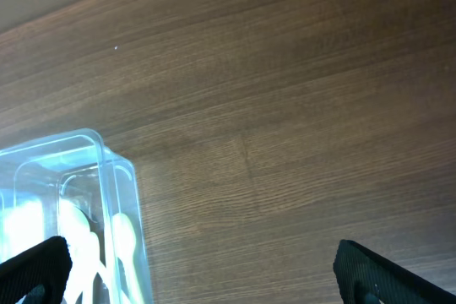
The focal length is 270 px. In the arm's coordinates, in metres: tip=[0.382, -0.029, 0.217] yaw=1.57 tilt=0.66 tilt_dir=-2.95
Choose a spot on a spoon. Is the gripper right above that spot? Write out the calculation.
Spoon: at (124, 232)
Where the gripper would land: (231, 224)
Error right in the picture: about -0.129 m
Error up in the picture: about -0.011 m
Picture right, in the arm's axes = (cos(yaw), sin(yaw)) = (cos(1.57), sin(1.57)) = (0.001, 1.000)
Picture up, in the arm's axes = (-sin(yaw), cos(yaw)) = (-1.000, 0.001)
Move = error right * picture right + error up * picture up = -0.129 * (0.001, 1.000) + (-0.011) * (-1.000, 0.001) = (0.011, -0.129) m
Goal = tip + move = (0.382, -0.029) + (0.011, -0.129) = (0.393, -0.158) m
Distance to move = sqrt(0.011^2 + (-0.129)^2) = 0.129 m
Lined up (within 0.02 m)? 0.129 >= 0.02, so no
